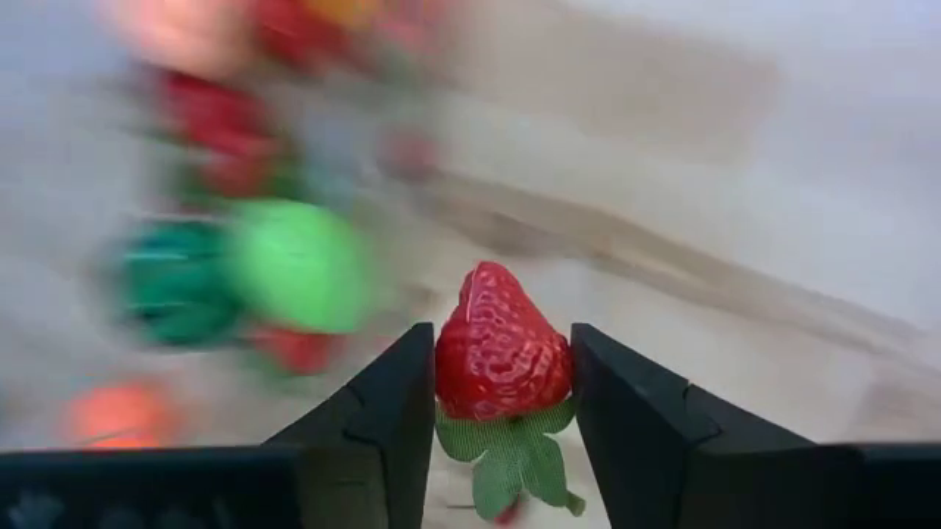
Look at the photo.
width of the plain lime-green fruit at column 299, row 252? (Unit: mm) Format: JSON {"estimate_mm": 64}
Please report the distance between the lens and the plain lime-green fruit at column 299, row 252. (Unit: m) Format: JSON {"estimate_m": 0.189}
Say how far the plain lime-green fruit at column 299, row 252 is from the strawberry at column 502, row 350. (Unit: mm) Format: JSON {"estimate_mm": 121}
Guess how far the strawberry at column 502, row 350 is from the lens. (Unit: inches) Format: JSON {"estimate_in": 3.8}
